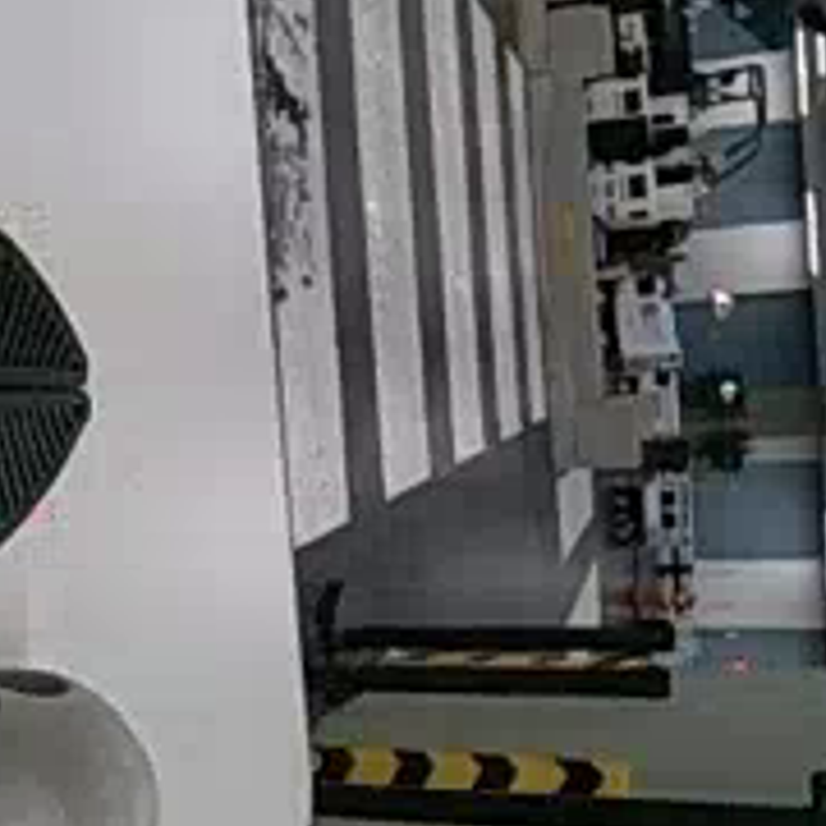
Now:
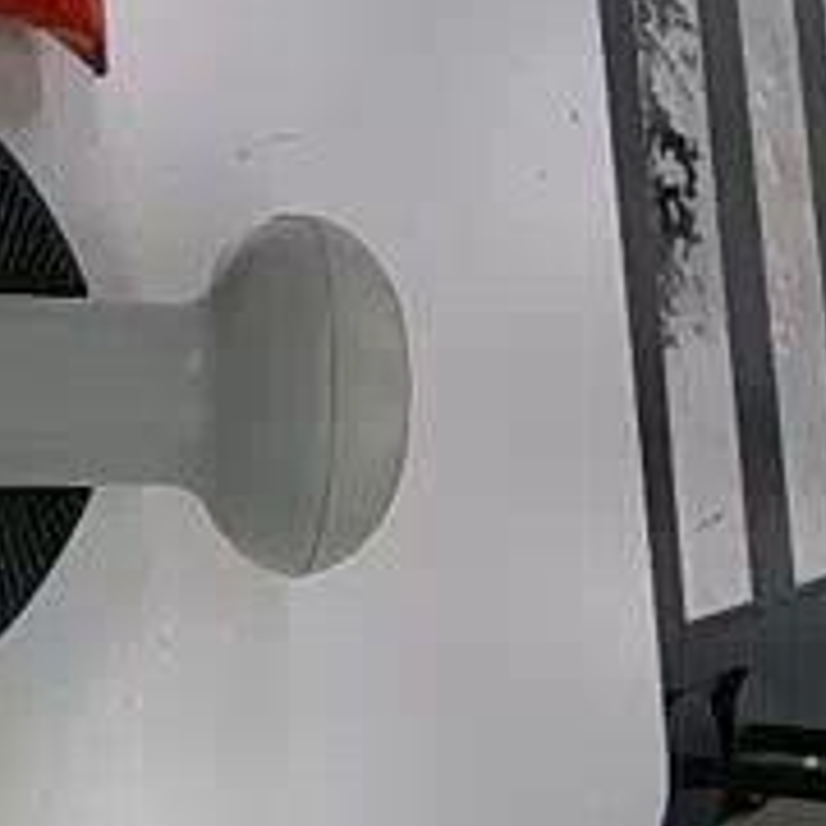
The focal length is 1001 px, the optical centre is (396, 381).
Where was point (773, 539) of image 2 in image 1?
[368, 461]
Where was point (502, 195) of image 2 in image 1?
[203, 425]
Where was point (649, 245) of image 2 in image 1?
[264, 205]
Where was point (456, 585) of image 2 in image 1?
[181, 729]
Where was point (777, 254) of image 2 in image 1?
[375, 204]
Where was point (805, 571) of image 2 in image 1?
[393, 485]
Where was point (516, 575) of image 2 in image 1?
[216, 703]
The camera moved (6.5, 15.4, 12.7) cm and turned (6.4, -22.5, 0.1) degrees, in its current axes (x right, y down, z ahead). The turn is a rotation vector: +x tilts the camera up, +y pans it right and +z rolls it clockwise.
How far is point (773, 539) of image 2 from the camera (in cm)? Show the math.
Same point in image 1: (368, 461)
Lens distortion: small
Corrected for the turn = (368, 461) rotated by (-6.4, 22.5, -0.1) degrees = (782, 586)
Parallax in y = 586 - 539 = 47 px
Pixels from centre = 586 - 381 = 205 px
Depth = (focal length * move down - pixels from centre * move ahead) / parallax = (1001 * 15.4 - 205 * 12.7) / 47 = (15415.4 - 2603.5) / 47 = 12811.9 / 47 = 272.6 cm
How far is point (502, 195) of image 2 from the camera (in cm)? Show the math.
Same point in image 1: (203, 425)
Lens distortion: small
Corrected for the turn = (203, 425) rotated by (-6.4, 22.5, -0.1) degrees = (602, 540)
Parallax in y = 540 - 195 = 345 px
Pixels from centre = 540 - 381 = 159 px
Depth = (focal length * move down - pixels from centre * move ahead) / parallax = (1001 * 15.4 - 159 * 12.7) / 345 = (15415.4 - 2019.3) / 345 = 13396.1 / 345 = 38.8 cm
